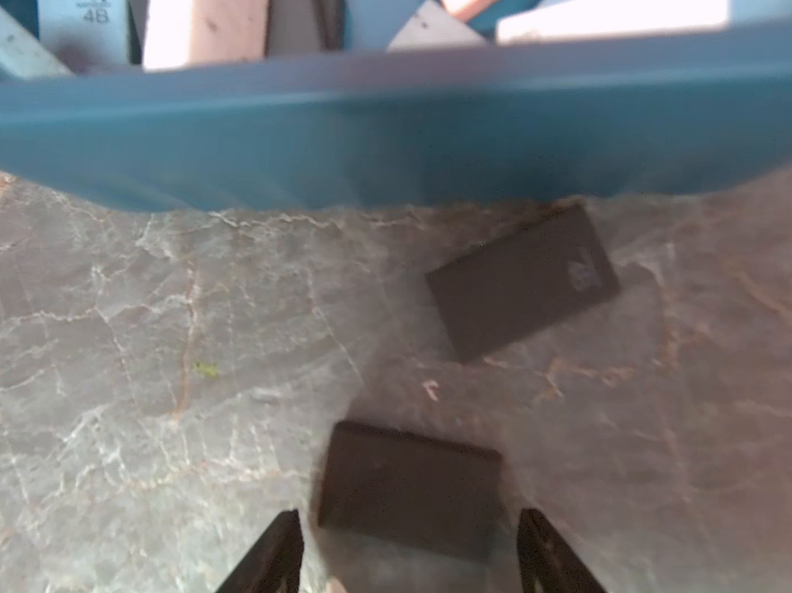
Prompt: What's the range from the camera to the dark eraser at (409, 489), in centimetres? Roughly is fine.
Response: 10cm

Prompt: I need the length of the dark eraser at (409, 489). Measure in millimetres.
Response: 46mm

